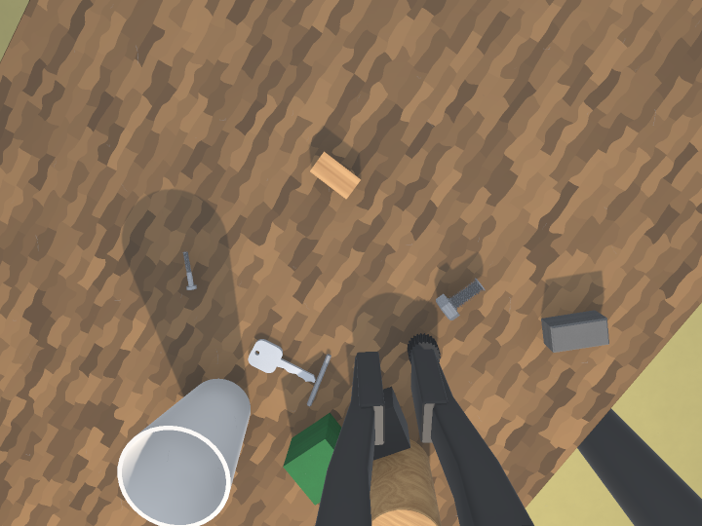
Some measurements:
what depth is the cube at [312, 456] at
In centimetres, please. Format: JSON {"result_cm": 36.4}
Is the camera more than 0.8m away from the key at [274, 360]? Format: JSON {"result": false}
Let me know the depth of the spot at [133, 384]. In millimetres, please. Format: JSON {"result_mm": 404}
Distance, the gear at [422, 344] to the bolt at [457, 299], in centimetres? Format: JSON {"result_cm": 4.3}
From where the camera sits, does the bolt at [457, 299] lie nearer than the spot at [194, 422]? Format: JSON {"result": false}
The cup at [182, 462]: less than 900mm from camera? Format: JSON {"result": true}
